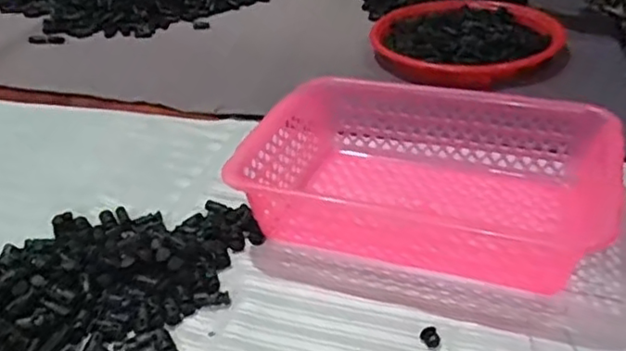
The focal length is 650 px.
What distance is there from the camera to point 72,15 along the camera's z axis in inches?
40.92

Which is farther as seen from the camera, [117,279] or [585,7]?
[585,7]

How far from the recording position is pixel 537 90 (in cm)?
70.6

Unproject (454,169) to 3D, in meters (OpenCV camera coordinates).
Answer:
(0.133, -0.005, 0.608)

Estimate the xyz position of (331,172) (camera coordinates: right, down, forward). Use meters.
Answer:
(0.018, -0.003, 0.628)

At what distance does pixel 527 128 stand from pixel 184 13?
0.639 meters

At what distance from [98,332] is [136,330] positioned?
0.028 metres

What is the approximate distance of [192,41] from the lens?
1.009 meters

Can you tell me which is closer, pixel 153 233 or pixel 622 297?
pixel 622 297

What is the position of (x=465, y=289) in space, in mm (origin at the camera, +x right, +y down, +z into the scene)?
(116, 87, 495)

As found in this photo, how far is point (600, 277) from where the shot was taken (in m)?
0.483

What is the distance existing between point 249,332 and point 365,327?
87mm

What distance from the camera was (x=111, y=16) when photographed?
102.5 centimetres

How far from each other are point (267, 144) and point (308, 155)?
0.172ft

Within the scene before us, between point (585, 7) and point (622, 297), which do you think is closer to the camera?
point (622, 297)

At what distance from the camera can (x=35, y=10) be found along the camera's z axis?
1063mm

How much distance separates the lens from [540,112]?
562 mm

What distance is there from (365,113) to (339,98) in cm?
3.0

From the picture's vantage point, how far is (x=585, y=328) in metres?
0.448

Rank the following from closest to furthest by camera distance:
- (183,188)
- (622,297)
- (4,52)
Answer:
(622,297)
(183,188)
(4,52)

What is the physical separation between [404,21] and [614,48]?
0.818 feet

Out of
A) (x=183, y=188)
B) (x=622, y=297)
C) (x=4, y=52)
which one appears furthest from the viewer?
(x=4, y=52)

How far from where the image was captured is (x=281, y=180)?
0.595 meters
